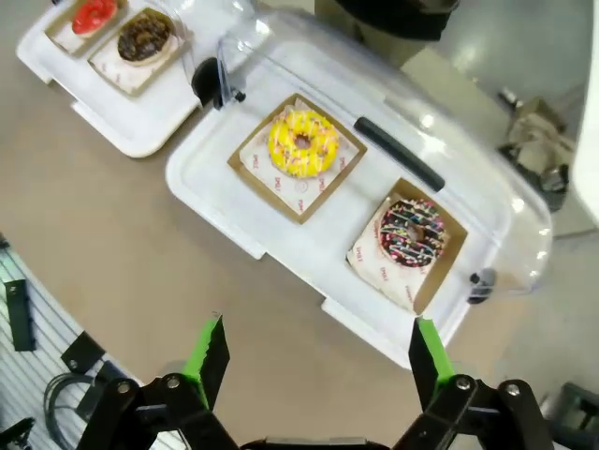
[request] Would choosing the sprinkled donut at column 410, row 230 be an error if the request was for whichever of the sprinkled donut at column 410, row 230 and the yellow donut at column 302, row 140 is further left in the image?
[reply] yes
[request] From the camera's view, to catch the yellow donut at column 302, row 140 before it topples sideways into the sprinkled donut at column 410, row 230, put the support on its right or left side?
[reply] right
[request] In image coordinates where y increases downward, which object has the bigger y value: the yellow donut at column 302, row 140 or the sprinkled donut at column 410, row 230?
[reply] the sprinkled donut
